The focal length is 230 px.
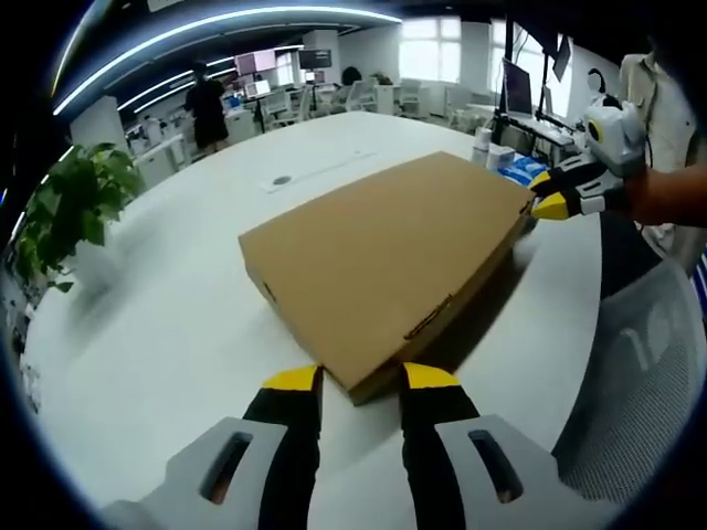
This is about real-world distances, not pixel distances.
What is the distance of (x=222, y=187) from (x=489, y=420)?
0.615m

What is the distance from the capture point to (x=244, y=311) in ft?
0.763

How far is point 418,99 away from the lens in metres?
3.776

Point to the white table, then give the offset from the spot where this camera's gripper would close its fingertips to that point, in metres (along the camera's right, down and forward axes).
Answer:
(177,331), offset (-0.225, 0.034, 0.085)

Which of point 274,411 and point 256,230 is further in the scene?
point 256,230

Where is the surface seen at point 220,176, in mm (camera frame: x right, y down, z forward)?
(-398, -244, 533)

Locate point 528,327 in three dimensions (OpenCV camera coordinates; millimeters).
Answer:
(182, 71, 200)

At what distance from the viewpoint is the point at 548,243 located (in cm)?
29.1

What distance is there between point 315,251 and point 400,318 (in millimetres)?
71

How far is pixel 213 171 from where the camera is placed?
1.874 ft

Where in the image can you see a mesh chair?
(652, 374)

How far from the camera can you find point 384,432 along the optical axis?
0.148m

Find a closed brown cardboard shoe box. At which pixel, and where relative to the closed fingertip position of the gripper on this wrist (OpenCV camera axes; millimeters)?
[387,260], offset (19, -52, 26)

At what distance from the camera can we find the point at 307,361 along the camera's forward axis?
0.194m

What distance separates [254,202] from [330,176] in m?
0.163

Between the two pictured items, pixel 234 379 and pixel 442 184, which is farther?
pixel 442 184

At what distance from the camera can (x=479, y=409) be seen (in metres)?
0.152

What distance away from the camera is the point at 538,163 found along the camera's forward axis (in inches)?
15.58

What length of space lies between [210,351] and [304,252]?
6.50 inches
